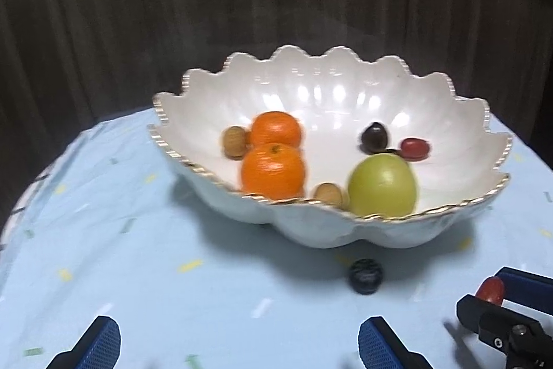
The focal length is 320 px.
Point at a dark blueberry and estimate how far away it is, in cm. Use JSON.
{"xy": [365, 275], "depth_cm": 17.1}
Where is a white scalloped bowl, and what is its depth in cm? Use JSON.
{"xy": [320, 231], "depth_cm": 14.8}
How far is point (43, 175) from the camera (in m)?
0.318
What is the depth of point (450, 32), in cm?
41.5
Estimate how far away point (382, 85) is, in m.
0.297
